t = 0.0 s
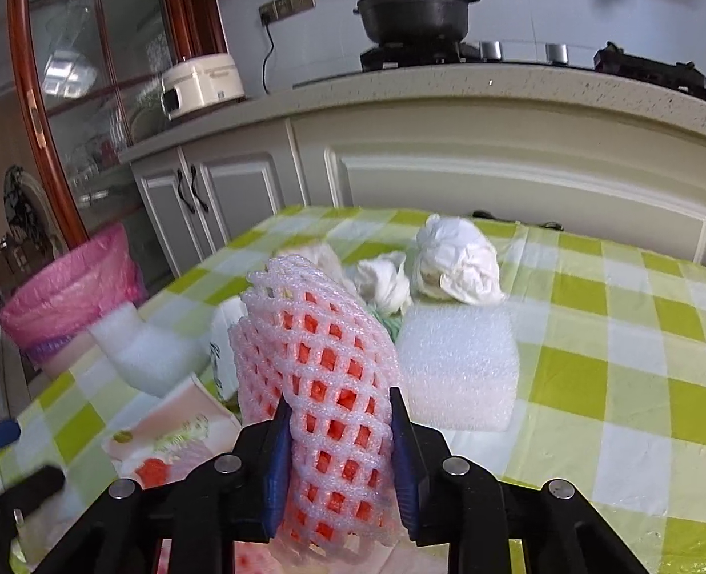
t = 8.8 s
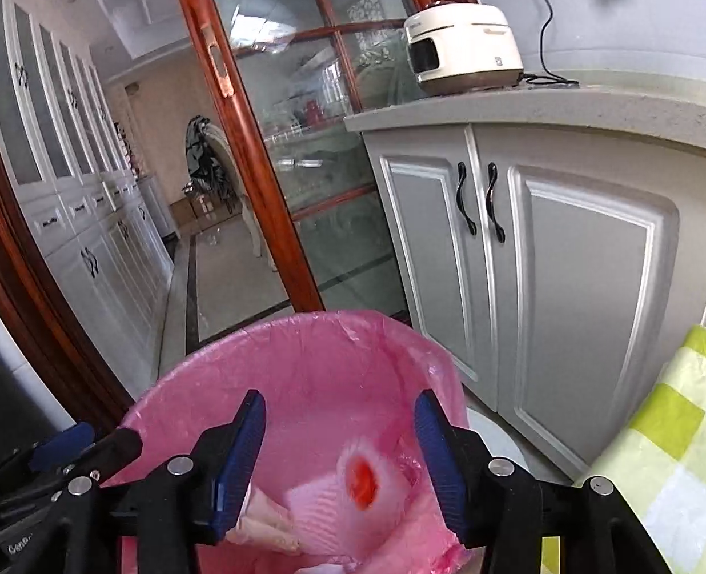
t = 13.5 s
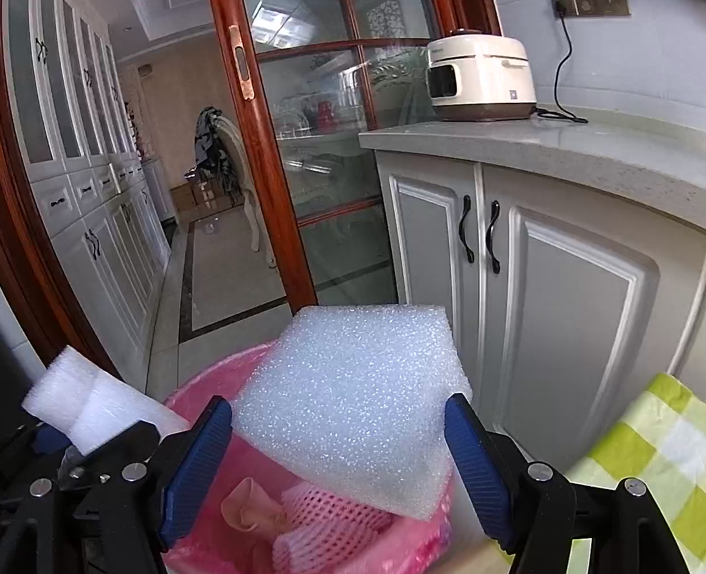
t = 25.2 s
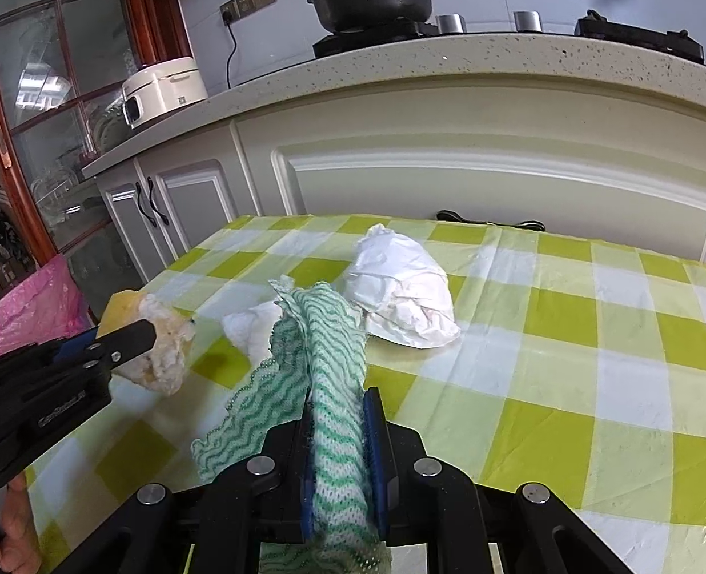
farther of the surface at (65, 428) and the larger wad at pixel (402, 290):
the larger wad at pixel (402, 290)
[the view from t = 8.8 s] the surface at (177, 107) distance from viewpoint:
414.5 centimeters
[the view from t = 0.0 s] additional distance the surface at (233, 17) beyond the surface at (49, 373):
73.2 centimeters
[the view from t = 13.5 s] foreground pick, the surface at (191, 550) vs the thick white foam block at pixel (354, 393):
the thick white foam block at pixel (354, 393)
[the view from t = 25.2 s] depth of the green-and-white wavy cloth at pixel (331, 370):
10.3 centimeters
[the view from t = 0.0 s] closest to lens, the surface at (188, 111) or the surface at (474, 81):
the surface at (474, 81)
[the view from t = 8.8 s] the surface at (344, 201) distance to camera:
102.7 centimeters
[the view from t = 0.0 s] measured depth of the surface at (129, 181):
112.2 centimeters
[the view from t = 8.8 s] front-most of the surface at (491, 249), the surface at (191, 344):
the surface at (491, 249)
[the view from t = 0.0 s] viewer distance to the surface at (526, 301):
28.3 centimeters
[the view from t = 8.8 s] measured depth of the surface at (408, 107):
55.1 centimeters
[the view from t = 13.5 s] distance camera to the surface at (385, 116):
99.7 centimeters
